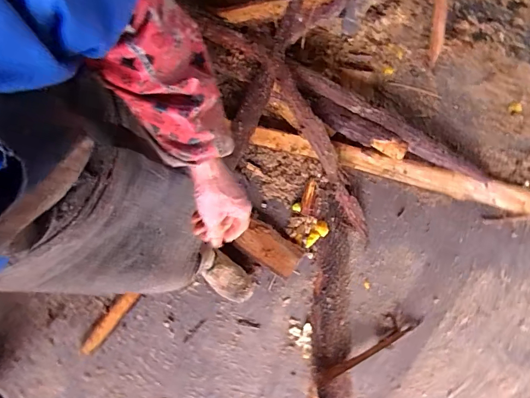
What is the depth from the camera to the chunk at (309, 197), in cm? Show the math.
Edge pixels: (312, 178), (304, 216)
Real span parallel to the image plane ≈ 13.1 cm
Span in the image = √((312 − 304)² + (216 − 178)²) = 39 px
Focal length ≈ 400 px
Depth = focal length × real span ÷ span in the image = 400 × 13.1 ÷ 39 = 134.4 cm
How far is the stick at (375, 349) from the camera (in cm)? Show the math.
Edge pixels: (320, 386), (413, 319)
Real span parallel to the image plane ≈ 35.9 cm
Span in the image = √((413 − 320)² + (386 − 319)²) = 115 px
Depth = focal length × real span ÷ span in the image = 400 × 35.9 ÷ 115 = 124.9 cm
